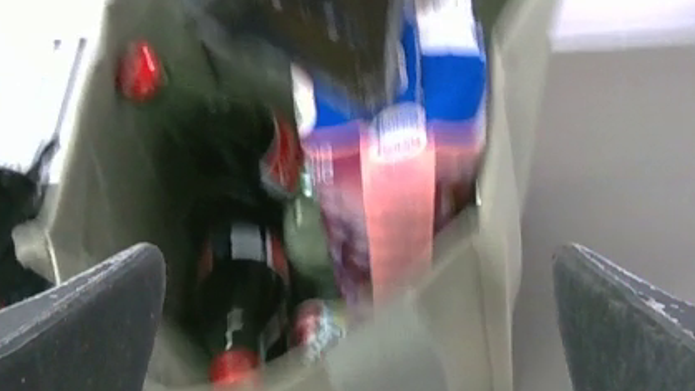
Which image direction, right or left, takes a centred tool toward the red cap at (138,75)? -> left
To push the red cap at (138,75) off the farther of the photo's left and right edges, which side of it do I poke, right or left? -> left
